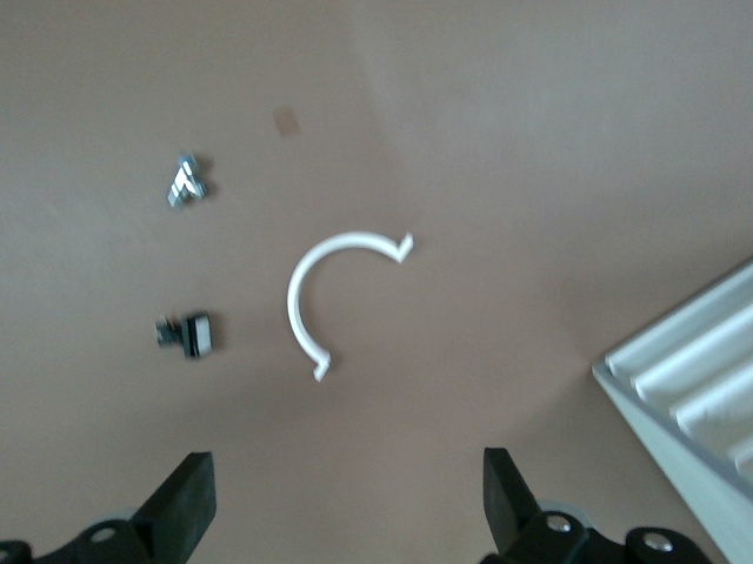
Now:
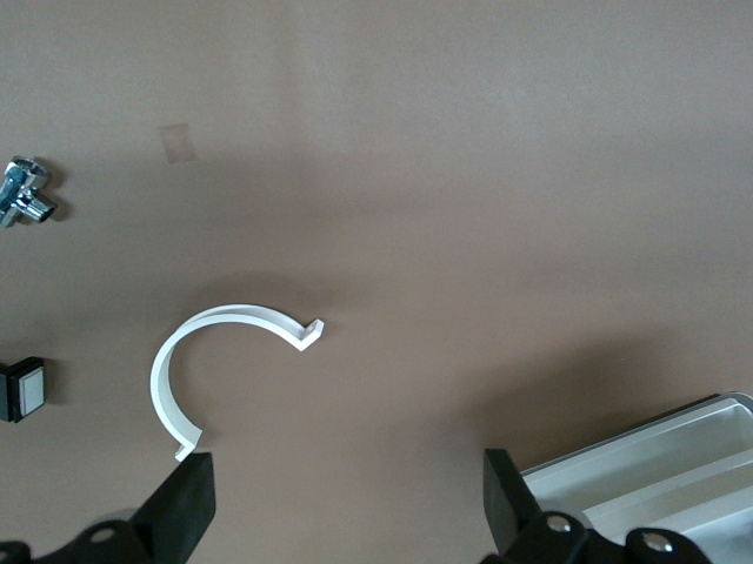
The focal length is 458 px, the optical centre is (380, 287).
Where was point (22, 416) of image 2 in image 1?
[199, 352]
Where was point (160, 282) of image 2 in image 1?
[285, 230]
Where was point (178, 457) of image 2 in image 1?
[316, 376]
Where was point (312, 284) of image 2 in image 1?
[397, 208]
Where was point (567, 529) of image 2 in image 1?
on the gripper
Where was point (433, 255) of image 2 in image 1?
[486, 165]
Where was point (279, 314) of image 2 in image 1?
[377, 235]
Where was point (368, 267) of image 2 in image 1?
[438, 185]
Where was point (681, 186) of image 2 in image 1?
[674, 64]
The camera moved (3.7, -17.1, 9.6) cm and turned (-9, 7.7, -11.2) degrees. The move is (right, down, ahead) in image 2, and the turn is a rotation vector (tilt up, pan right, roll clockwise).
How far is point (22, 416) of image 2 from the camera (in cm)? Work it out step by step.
Same point in image 1: (199, 352)
Lens distortion: small
With the camera's turn undone = (199, 352) rotated by (9, -7.7, 11.2) degrees = (122, 237)
Shift in y = 237 - 416 = -179 px
Pixels from centre = 237 - 287 = -50 px
Depth = (focal length · move down - pixels from centre · move ahead) / shift = (458 · (-17.1) - (-50) · 9.6) / (-179) = (-7831.8 - (-480)) / (-179) = -7351.8 / (-179) = 41.1 cm
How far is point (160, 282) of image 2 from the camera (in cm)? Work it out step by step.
Same point in image 1: (285, 230)
Lens distortion: small
With the camera's turn undone = (285, 230) rotated by (9, -7.7, 11.2) degrees = (235, 126)
Shift in y = 126 - 282 = -156 px
Pixels from centre = 126 - 287 = -161 px
Depth = (focal length · move down - pixels from centre · move ahead) / shift = (458 · (-17.1) - (-161) · 9.6) / (-156) = (-7831.8 - (-1545.6)) / (-156) = -6286.2 / (-156) = 40.3 cm
